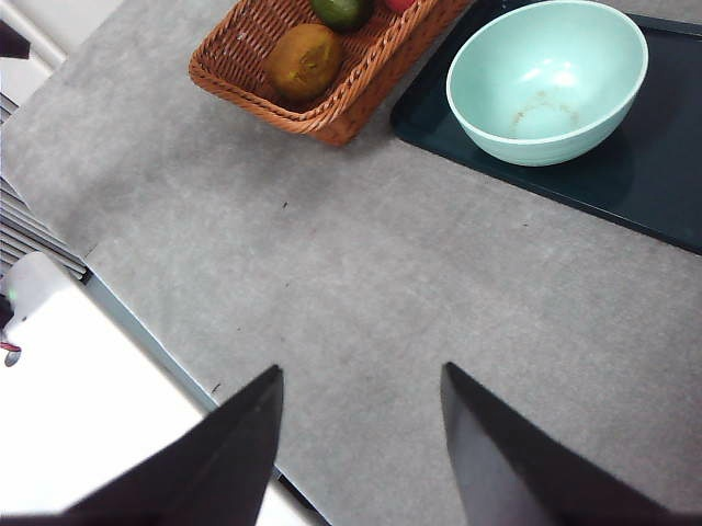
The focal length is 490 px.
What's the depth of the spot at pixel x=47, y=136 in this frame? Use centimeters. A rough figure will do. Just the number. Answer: 61
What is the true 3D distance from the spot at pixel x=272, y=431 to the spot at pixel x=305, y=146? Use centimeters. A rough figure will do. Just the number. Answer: 36
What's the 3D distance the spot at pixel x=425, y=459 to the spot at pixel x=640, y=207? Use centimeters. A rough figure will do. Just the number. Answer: 20
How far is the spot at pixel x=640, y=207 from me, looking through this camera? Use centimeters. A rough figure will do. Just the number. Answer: 31
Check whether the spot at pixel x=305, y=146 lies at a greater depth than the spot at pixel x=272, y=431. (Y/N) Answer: Y
